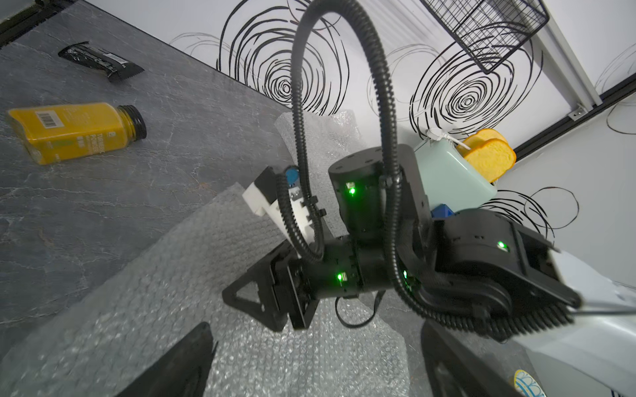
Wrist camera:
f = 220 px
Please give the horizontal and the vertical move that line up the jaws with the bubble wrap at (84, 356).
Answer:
left: 19.4 centimeters / down: 10.5 centimeters
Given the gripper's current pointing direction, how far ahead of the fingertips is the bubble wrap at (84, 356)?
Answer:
approximately 4.8 centimeters
